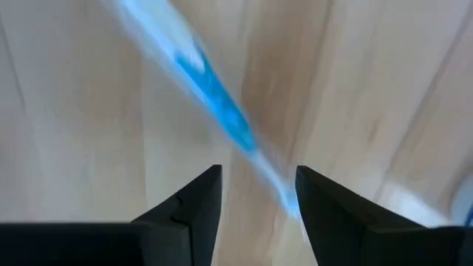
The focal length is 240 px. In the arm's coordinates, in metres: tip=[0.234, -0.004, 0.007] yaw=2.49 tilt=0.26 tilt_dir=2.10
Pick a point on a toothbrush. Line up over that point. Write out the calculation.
Toothbrush: pixel (157, 26)
Going straight down, the gripper lands at: (247, 152)
Error right in the image ≈ -0.037 m
Error up in the image ≈ 0.061 m
Image right, in the arm's axes = (cos(yaw), sin(yaw)) = (cos(2.49), sin(2.49)) = (-0.795, 0.606)
Image up, in the arm's axes = (-sin(yaw), cos(yaw)) = (-0.606, -0.795)
Move = error right · image right + error up · image up = -0.037 · (-0.795, 0.606) + 0.061 · (-0.606, -0.795) = (-0.008, -0.071) m
New position = tip + move = (0.234, -0.004) + (-0.008, -0.071) = (0.226, -0.075) m
Length of the move = √((-0.008)² + (-0.071)²) = 0.071 m
Lined up before the move (within 0.02 m)? 0.071 ≥ 0.02, so no
